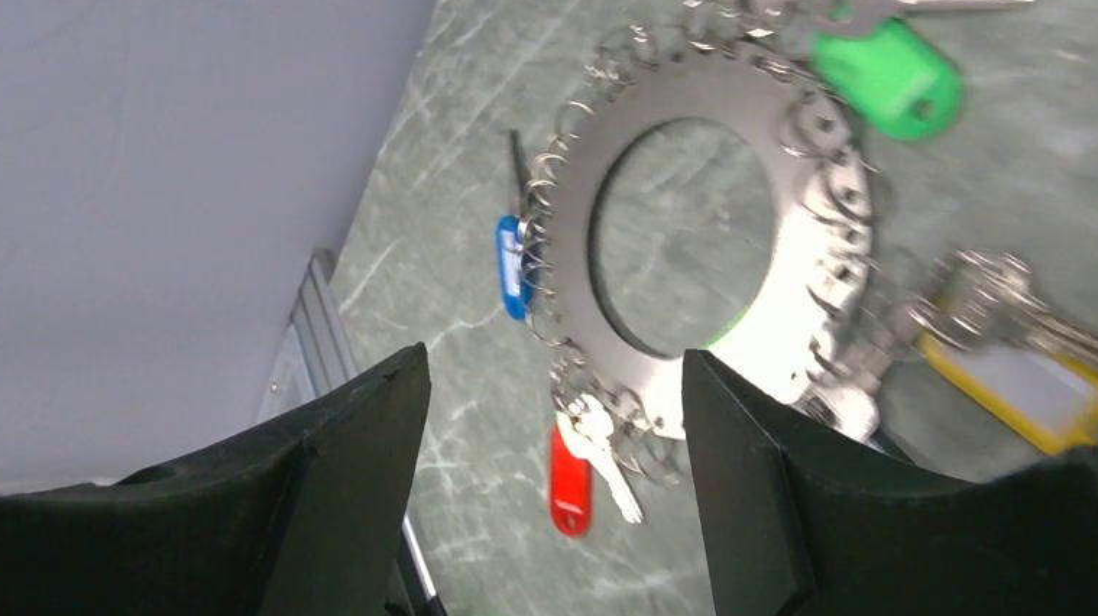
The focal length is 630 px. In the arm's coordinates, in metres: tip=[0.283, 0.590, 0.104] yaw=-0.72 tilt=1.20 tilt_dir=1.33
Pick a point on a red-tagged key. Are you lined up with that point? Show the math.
Red-tagged key: at (567, 467)
Where the gripper would land if lowered vertically: (754, 357)
Gap right in the image ≈ -0.092 m
Gap up in the image ≈ -0.047 m
Image right, in the arm's axes = (cos(yaw), sin(yaw)) = (cos(-0.72), sin(-0.72)) = (0.752, -0.659)
Image up, in the arm's axes = (-sin(yaw), cos(yaw)) = (0.659, 0.752)
Move = gap right × image right + gap up × image up = -0.092 × (0.752, -0.659) + (-0.047) × (0.659, 0.752) = (-0.100, 0.025) m
New position = tip + move = (0.283, 0.590) + (-0.100, 0.025) = (0.183, 0.615) m
Distance to move = √((-0.100)² + 0.025²) = 0.103 m
Lined up (within 0.02 m)? 0.103 ≥ 0.02, so no
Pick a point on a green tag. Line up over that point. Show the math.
Green tag: at (887, 73)
Where the gripper would land if lowered vertically: (754, 357)
Gap right in the image ≈ 0.047 m
Gap up in the image ≈ 0.078 m
Image right, in the arm's axes = (cos(yaw), sin(yaw)) = (cos(-0.72), sin(-0.72)) = (0.752, -0.659)
Image up, in the arm's axes = (-sin(yaw), cos(yaw)) = (0.659, 0.752)
Move = gap right × image right + gap up × image up = 0.047 × (0.752, -0.659) + 0.078 × (0.659, 0.752) = (0.087, 0.028) m
New position = tip + move = (0.283, 0.590) + (0.087, 0.028) = (0.370, 0.618) m
Distance to move = √(0.087² + 0.028²) = 0.091 m
Lined up already (within 0.02 m)? 0.091 ≥ 0.02, so no
